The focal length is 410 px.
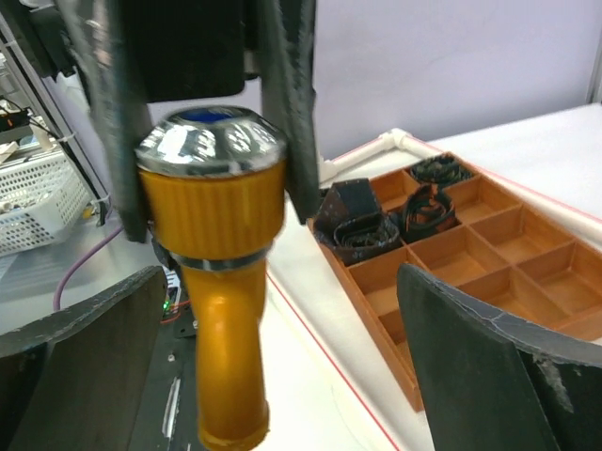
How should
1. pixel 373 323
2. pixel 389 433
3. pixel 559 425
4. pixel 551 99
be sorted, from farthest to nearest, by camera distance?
1. pixel 551 99
2. pixel 373 323
3. pixel 389 433
4. pixel 559 425

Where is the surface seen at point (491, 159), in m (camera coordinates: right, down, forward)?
(0.330, -0.115, 0.719)

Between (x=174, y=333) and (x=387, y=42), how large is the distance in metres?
0.597

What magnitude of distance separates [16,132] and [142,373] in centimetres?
147.2

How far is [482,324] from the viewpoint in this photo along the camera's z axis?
0.090 meters

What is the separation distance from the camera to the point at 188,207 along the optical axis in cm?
10.0

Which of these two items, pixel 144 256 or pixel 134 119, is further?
pixel 144 256

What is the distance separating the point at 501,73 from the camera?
2.544 ft

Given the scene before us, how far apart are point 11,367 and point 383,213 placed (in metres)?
0.525

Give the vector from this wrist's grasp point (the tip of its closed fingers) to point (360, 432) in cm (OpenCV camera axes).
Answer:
(6.6, 18.4, 24.5)

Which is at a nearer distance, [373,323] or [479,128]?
[373,323]

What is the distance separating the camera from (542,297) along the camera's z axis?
43.6 centimetres

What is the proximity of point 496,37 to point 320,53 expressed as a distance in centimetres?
31.4

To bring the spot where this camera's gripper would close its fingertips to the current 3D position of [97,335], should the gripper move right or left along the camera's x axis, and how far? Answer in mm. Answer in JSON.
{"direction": "left", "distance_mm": 39}

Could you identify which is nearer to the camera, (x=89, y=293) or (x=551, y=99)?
(x=89, y=293)

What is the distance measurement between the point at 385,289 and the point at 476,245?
0.418 feet

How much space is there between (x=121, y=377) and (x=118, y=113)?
6.9 centimetres

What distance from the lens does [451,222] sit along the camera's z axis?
0.534m

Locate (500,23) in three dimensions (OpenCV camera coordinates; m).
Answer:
(0.349, -0.352, 0.721)

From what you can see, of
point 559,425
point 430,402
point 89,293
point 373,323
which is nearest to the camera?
point 559,425

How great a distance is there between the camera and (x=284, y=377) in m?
0.460

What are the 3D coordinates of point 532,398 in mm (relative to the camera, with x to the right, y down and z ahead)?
(39, 29, 69)

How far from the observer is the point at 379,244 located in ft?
1.674

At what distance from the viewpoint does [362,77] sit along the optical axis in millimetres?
757

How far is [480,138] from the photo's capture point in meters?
0.779

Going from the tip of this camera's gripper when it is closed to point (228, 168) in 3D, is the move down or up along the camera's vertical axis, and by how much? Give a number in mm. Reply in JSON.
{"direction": "up", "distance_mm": 31}

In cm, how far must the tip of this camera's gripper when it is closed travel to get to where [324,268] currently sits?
44.3
